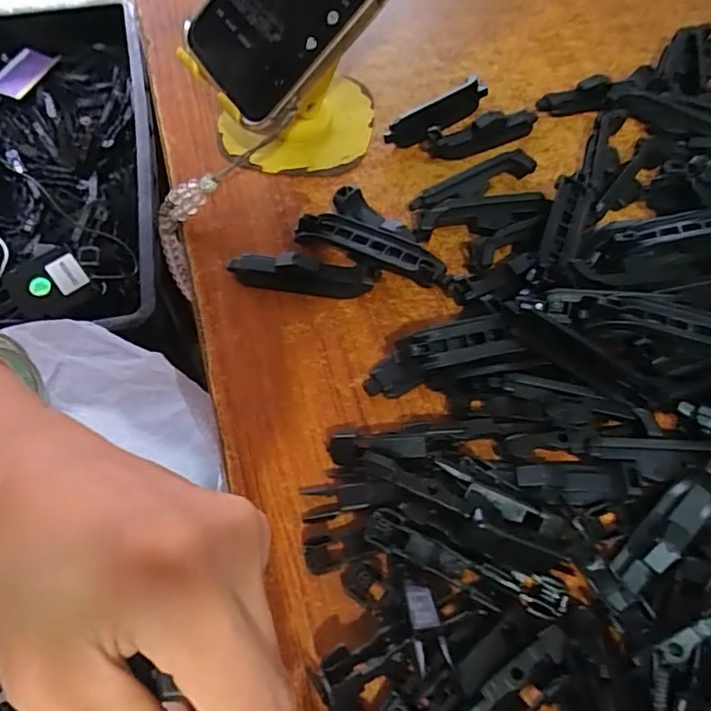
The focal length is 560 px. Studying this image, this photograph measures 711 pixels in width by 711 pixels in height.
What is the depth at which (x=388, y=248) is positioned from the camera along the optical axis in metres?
0.282

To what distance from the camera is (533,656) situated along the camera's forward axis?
7.87 inches

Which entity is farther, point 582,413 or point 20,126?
point 20,126

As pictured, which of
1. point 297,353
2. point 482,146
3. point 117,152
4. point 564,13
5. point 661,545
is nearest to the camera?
point 661,545

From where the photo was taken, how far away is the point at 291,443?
0.822 feet

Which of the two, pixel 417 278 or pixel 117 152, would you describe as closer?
pixel 417 278

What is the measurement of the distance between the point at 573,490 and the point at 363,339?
0.117m

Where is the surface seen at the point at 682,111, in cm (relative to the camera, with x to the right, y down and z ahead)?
(20.1, -15.0, 34.4)

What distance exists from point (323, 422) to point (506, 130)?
213mm

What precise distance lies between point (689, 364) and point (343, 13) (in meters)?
0.222

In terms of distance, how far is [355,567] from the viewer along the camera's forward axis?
225 millimetres

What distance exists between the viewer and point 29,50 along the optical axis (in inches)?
33.69

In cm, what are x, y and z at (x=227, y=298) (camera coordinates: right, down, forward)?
(-6.5, -2.9, 28.4)

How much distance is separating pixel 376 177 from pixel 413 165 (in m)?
0.024

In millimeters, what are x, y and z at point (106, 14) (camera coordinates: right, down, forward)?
(-375, -513, 845)

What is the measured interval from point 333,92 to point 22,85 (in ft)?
2.401

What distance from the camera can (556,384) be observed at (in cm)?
24.7

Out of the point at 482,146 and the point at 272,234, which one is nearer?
the point at 272,234

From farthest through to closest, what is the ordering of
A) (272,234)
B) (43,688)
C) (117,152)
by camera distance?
(117,152) → (272,234) → (43,688)

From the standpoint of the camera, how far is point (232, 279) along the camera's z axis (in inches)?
11.36

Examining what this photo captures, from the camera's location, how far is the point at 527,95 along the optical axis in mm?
363

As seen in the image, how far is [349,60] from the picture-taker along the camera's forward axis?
1.190 feet

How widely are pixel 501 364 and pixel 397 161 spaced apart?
0.489 ft
